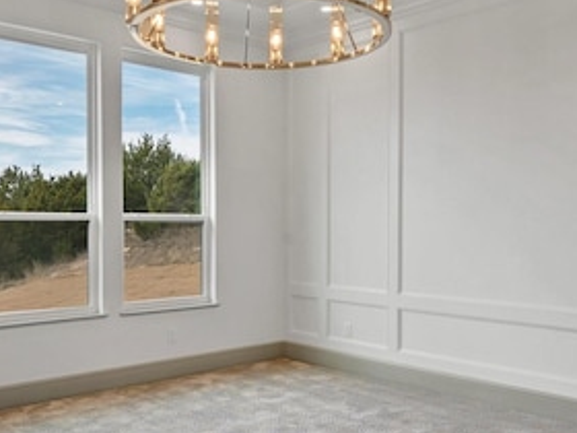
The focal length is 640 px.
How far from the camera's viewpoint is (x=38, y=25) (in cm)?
486

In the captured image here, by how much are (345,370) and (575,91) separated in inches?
119

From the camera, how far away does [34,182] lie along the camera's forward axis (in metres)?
4.91

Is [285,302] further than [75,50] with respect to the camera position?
Yes

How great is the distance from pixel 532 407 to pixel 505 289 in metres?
0.84

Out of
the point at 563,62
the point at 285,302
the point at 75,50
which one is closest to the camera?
the point at 563,62

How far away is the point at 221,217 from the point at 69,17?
2089mm

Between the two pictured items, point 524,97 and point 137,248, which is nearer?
point 524,97

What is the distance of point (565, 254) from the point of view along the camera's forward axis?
14.2 feet

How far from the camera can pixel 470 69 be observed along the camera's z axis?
491cm

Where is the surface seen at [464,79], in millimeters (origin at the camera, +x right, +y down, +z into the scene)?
(1351, -1043, 4944)

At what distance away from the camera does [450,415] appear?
4.43 metres

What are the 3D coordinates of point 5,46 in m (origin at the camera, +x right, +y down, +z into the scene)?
(-2.10, -1.25, 4.82)

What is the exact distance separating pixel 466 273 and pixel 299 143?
218cm

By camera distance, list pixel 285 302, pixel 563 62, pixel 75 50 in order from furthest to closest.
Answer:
pixel 285 302 → pixel 75 50 → pixel 563 62

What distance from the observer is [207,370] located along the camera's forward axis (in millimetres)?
5765

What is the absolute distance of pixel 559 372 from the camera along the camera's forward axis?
4337 mm

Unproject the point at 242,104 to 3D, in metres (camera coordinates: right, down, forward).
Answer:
(-0.44, -1.05, 6.11)

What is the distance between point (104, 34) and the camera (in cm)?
522

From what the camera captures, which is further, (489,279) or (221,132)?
(221,132)

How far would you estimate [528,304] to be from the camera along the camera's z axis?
14.9 feet

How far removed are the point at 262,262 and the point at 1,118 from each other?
8.67 feet

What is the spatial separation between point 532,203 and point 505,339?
1.01m
